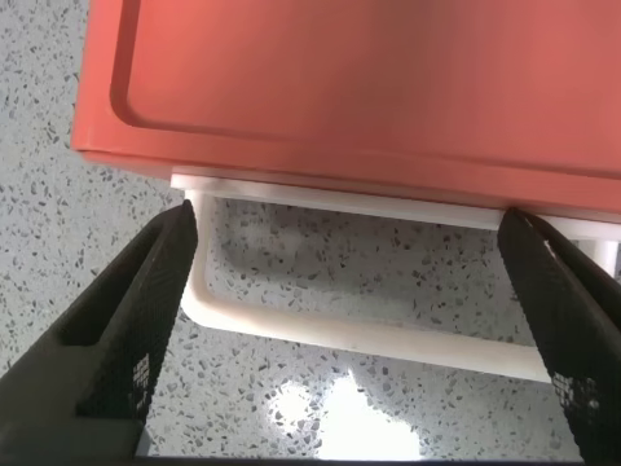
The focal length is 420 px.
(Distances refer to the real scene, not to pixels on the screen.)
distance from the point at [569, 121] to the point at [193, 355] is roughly 177 mm
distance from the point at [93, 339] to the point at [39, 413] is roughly 19 mm
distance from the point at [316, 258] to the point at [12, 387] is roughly 134 mm
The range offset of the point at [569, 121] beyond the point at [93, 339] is 26 mm.
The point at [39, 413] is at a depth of 67 mm.
